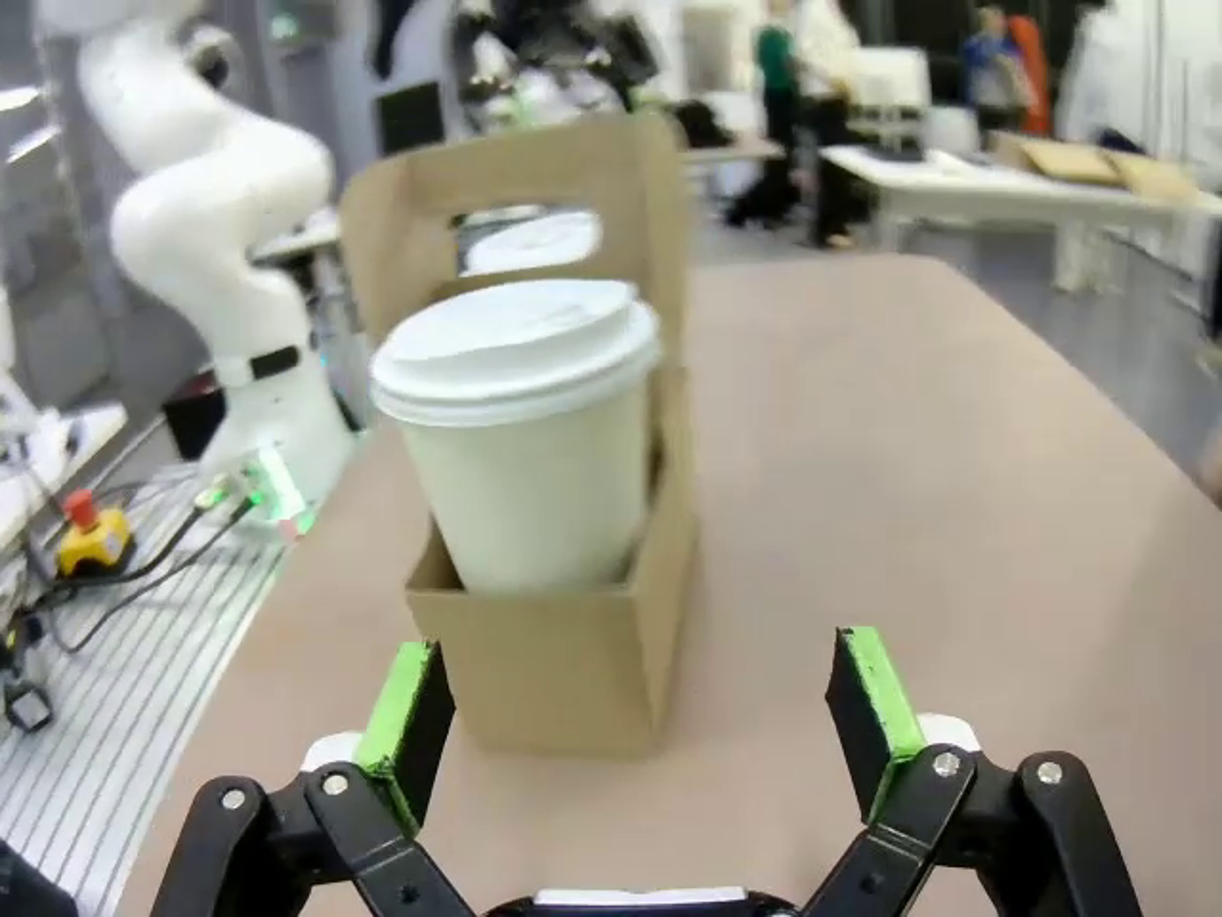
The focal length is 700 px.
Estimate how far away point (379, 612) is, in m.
0.360
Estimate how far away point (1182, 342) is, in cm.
254.6
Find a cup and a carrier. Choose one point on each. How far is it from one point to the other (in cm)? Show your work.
Cup: pixel (520, 449), depth: about 18.8 cm
Carrier: pixel (564, 660), depth: about 23.7 cm
Difference in the image plane: about 7.2 cm
Depth difference = 23.7 - 18.8 = 4.9 cm
Total distance = sqrt(difference in the image plane^2 + depth difference^2) = sqrt(7.2^2 + 4.9^2) = 8.7 cm
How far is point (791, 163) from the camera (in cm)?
410.4
